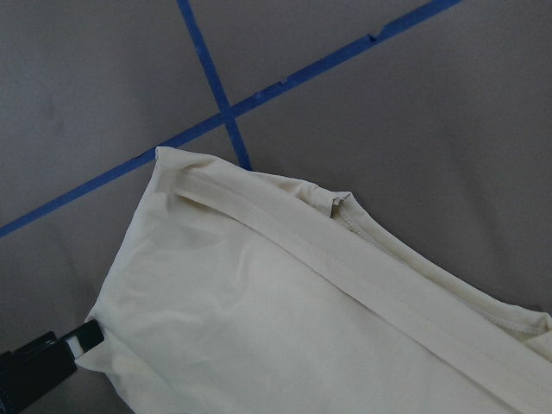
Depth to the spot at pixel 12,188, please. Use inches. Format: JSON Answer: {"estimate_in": 16.7}
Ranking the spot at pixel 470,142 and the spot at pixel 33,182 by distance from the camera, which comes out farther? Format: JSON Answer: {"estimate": "spot at pixel 33,182"}
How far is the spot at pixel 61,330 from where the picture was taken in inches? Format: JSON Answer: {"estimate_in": 16.1}
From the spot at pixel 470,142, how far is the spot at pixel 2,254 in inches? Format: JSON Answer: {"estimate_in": 18.6}
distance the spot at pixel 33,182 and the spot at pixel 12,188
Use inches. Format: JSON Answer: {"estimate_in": 1.2}
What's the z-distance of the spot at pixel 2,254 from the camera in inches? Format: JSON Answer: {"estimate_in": 17.1}
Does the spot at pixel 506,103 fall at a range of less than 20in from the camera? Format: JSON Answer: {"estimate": true}
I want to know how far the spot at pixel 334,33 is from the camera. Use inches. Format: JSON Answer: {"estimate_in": 11.7}
